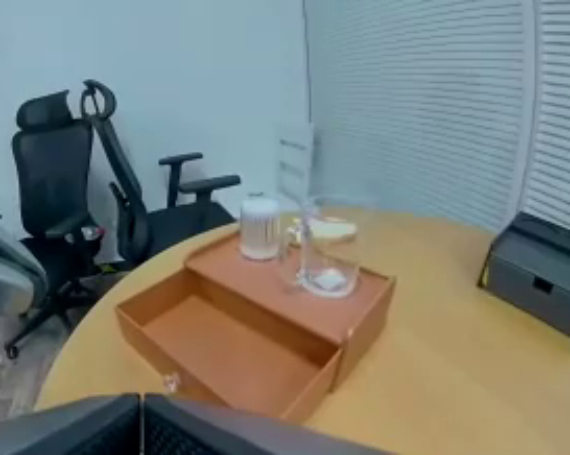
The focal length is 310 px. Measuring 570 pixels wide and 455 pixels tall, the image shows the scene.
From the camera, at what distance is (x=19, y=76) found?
115.4 centimetres

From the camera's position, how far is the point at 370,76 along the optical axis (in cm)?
123.8

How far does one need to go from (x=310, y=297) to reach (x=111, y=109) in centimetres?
105.5

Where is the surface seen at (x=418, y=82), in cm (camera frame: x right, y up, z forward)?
(45.9, 46.1, 105.3)

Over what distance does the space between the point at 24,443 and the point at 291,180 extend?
1.840 m

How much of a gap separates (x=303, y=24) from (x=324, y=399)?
166.5 cm

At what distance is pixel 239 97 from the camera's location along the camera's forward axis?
5.628ft

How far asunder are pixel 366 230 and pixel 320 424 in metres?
0.499

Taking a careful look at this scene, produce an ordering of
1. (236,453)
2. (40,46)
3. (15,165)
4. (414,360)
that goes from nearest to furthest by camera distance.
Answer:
(236,453), (414,360), (40,46), (15,165)

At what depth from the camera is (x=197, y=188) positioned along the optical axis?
1132mm

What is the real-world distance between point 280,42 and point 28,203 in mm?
1621

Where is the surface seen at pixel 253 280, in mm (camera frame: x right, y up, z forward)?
(-38, -68, 406)

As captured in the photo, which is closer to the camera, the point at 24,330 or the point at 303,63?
the point at 24,330

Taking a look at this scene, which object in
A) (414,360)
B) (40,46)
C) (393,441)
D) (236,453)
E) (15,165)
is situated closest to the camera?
(236,453)

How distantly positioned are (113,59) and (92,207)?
2.684ft

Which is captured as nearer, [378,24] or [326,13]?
[378,24]

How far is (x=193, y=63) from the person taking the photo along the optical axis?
1.551 meters

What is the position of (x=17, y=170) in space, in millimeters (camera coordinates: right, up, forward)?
(-1274, 316, 1163)

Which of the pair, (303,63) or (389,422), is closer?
(389,422)

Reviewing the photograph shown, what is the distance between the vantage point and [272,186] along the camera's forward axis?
78.36 inches

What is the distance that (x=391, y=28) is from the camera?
1.080 meters

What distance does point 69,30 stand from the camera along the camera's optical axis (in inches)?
47.70

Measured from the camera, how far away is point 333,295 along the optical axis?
385 mm
